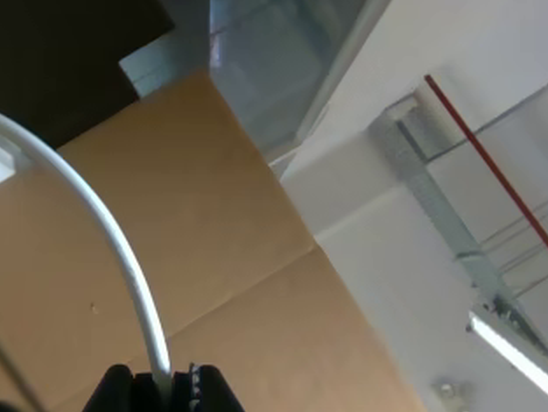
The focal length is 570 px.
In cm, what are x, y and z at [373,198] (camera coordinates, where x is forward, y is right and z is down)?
(405.7, 64.7, -5.0)

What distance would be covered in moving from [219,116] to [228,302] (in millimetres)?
353

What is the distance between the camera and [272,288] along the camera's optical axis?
41.92 inches

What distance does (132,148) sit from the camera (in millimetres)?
1071

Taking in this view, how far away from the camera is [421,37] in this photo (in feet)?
7.371

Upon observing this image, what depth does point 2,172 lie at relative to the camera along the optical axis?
1.001 m

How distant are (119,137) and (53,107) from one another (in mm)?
141

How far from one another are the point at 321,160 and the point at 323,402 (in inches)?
121.88

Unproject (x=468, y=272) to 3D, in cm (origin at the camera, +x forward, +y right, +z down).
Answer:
(398.0, 122.0, 42.7)

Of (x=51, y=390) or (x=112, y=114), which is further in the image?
(x=112, y=114)

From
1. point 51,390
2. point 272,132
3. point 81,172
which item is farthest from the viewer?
point 272,132

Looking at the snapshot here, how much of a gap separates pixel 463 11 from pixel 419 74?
839 mm

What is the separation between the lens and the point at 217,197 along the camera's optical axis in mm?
1075

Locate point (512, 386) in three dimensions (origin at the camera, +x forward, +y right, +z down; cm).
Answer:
(395.1, 146.9, 114.0)

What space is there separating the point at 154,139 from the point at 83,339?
1.313 ft

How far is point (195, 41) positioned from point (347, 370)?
711 millimetres

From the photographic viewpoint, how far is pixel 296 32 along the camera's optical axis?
3623mm

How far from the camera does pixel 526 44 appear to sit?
2981 millimetres

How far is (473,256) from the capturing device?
384.5 cm

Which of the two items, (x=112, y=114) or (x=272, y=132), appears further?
(x=272, y=132)

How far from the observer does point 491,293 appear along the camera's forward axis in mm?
3877

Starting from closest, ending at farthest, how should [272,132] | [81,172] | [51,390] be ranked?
1. [51,390]
2. [81,172]
3. [272,132]

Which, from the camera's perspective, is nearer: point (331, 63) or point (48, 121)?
point (48, 121)
